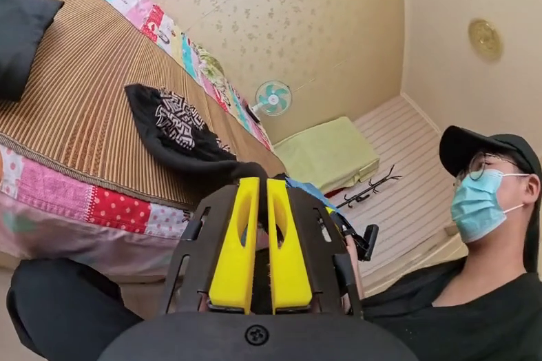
[request] How far from the camera would you say the fan is? Roughly is fine. Write numbers in words.
[reply] Six feet.
[request] Is the fan's width bigger than 1 foot? (Y/N)
[reply] Y.
